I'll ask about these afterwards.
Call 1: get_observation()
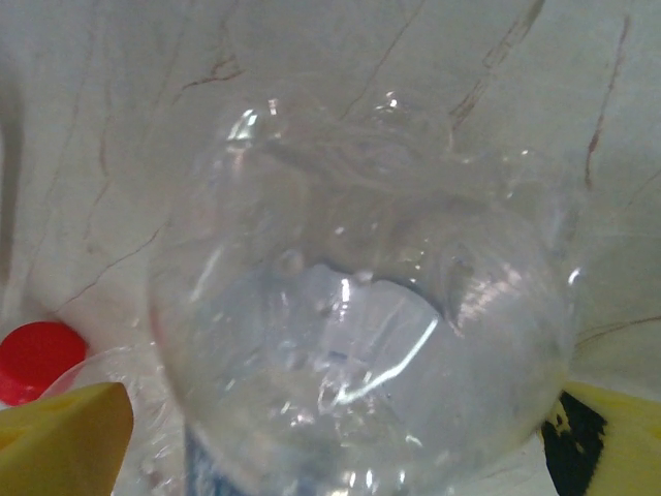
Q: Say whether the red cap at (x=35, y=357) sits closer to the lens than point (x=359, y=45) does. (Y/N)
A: N
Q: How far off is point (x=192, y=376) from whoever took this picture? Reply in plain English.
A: The scene depth at point (x=192, y=376) is 4.9 inches.
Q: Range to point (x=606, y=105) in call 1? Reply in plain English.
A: The camera is separated from point (x=606, y=105) in call 1 by 2.7 inches.
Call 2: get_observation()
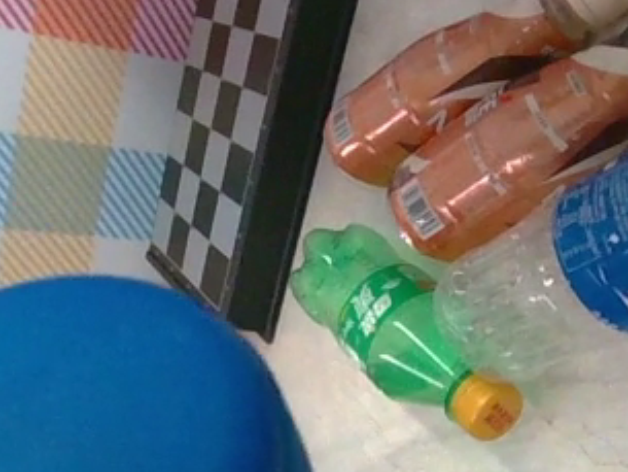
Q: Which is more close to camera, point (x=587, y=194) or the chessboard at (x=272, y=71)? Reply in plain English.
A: Of the two, point (x=587, y=194) and the chessboard at (x=272, y=71), the one nearest the camera is point (x=587, y=194).
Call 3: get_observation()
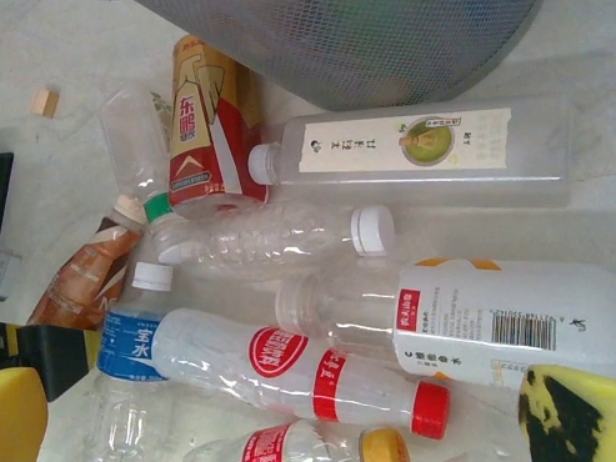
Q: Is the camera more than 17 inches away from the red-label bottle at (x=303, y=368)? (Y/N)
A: N
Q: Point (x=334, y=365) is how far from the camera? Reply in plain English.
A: From where the picture was taken, point (x=334, y=365) is about 12.2 inches away.
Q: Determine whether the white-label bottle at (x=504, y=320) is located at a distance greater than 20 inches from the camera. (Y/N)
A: N
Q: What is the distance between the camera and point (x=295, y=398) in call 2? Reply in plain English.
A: Relative to the camera, point (x=295, y=398) in call 2 sits at a depth of 22.3 inches.
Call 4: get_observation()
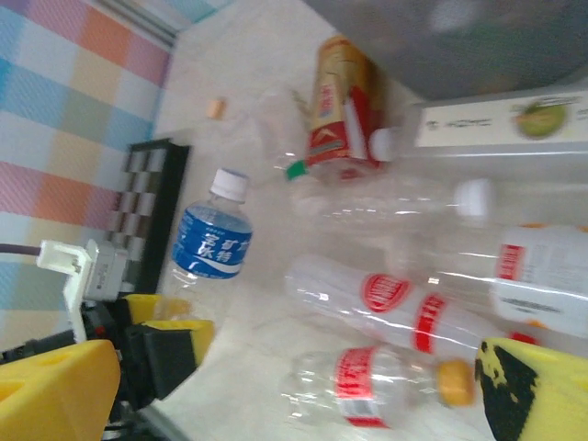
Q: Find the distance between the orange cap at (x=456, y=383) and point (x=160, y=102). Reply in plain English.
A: Taking depth into account, the orange cap at (x=456, y=383) and point (x=160, y=102) are 29.7 inches apart.
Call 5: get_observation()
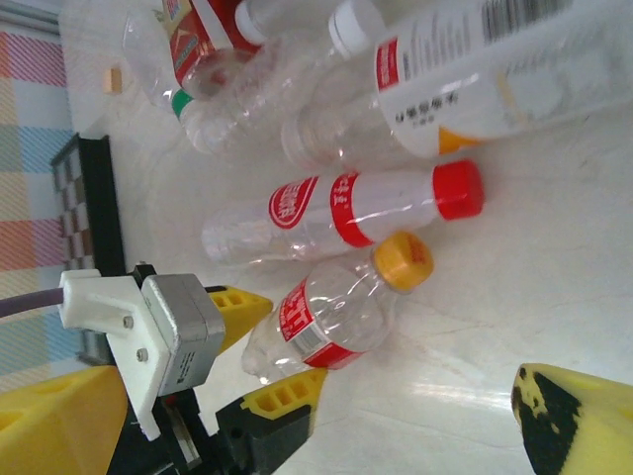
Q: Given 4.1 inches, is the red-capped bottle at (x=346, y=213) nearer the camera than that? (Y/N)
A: N
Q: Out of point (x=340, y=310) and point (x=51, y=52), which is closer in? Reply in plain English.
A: Of point (x=340, y=310) and point (x=51, y=52), the lower depth value goes to point (x=340, y=310).
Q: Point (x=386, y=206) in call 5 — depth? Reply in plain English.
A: Measured from the camera, point (x=386, y=206) in call 5 is 8.2 inches away.
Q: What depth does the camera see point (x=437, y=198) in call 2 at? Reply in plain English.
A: From the look of it, point (x=437, y=198) in call 2 is 14.6 inches from the camera.
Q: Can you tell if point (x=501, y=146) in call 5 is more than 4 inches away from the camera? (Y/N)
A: Y
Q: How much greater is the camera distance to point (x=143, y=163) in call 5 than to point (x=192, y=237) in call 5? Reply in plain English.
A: The depth of point (x=143, y=163) in call 5 minus the depth of point (x=192, y=237) in call 5 comes out to 2.8 inches.
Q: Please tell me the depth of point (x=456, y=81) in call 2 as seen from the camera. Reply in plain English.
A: The scene depth at point (x=456, y=81) in call 2 is 15.2 inches.
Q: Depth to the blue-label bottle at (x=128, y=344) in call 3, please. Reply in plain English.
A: Relative to the camera, the blue-label bottle at (x=128, y=344) in call 3 sits at a depth of 14.4 inches.
